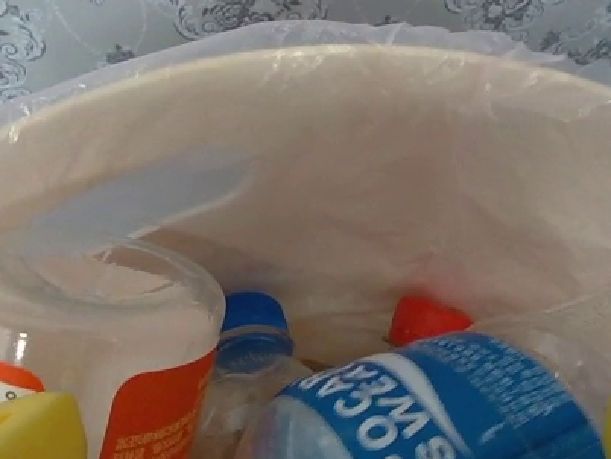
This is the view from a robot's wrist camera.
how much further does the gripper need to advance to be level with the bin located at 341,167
8.3 centimetres

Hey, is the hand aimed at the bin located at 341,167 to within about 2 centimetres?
yes

